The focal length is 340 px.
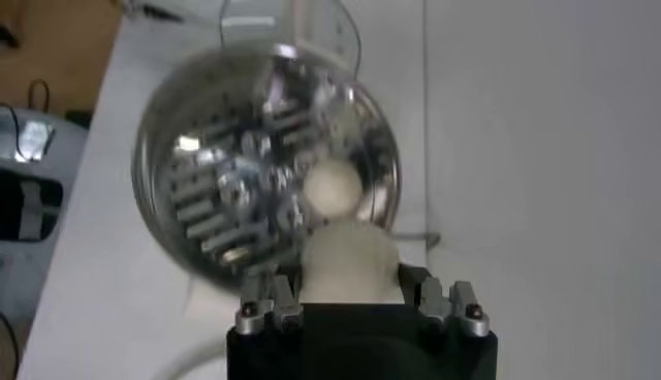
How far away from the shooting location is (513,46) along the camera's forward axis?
85.8 cm

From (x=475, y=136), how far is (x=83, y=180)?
28.98 inches

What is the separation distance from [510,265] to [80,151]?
1.169 metres

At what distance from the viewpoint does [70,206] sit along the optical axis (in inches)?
19.55

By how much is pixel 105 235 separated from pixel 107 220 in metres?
0.023

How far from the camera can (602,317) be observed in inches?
28.51

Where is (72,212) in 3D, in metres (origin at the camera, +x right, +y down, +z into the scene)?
(-0.382, 0.027, 0.495)

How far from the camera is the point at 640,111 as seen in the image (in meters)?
0.924

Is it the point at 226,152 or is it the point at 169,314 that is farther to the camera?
the point at 169,314

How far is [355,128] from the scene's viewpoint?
472 millimetres

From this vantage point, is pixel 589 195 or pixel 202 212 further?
pixel 589 195

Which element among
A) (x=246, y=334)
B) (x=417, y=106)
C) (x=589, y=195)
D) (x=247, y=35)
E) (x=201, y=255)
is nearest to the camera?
(x=246, y=334)

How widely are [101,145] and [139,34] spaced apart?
213 millimetres

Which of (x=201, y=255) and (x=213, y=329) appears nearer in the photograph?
(x=201, y=255)

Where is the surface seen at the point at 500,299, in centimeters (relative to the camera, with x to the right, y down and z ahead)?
(32.5, 20.7, 66.6)

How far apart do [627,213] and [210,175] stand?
95.2 cm

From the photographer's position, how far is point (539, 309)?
68.6 centimetres

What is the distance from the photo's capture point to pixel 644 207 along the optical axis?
0.841m

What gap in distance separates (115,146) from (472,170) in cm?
66.7

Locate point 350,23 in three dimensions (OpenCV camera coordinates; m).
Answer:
(0.035, -0.365, 0.730)

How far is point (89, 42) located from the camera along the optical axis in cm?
131.0

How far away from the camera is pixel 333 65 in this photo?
42.6 cm

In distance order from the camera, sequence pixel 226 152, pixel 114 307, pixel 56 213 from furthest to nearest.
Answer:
pixel 56 213 → pixel 114 307 → pixel 226 152
